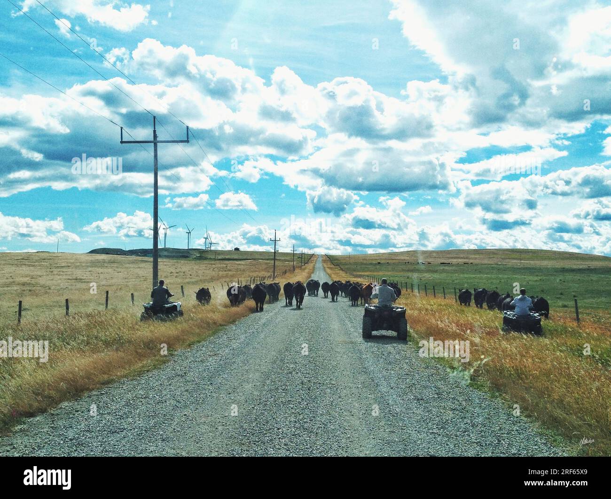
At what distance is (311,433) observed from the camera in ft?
22.2

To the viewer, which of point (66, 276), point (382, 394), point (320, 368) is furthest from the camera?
point (66, 276)

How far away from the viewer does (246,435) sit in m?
6.64

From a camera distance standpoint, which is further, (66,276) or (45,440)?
(66,276)

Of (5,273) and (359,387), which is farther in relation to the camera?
(5,273)

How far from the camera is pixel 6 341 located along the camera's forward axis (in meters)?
14.4

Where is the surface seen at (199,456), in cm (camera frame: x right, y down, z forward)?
(-128, 252, 583)

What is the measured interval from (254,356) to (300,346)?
2.21 meters

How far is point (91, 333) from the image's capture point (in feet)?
47.6

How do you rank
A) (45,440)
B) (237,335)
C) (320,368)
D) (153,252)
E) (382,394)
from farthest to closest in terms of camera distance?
(153,252) > (237,335) > (320,368) > (382,394) > (45,440)

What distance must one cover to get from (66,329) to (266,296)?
19633mm

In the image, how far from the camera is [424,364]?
12227 mm

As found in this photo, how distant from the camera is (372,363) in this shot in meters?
12.2

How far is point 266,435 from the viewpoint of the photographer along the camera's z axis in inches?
261

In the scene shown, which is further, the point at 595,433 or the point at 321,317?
the point at 321,317

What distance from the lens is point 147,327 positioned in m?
15.7

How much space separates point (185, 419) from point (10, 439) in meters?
2.34

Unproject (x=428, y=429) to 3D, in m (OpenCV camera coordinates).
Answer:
(1.80, 2.63, 7.02)

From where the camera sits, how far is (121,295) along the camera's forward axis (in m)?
38.7

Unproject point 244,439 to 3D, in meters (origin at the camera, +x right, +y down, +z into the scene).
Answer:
(-0.83, 2.56, 6.47)

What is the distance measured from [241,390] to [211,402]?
0.95 metres

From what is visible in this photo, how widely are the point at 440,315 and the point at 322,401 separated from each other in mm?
12979
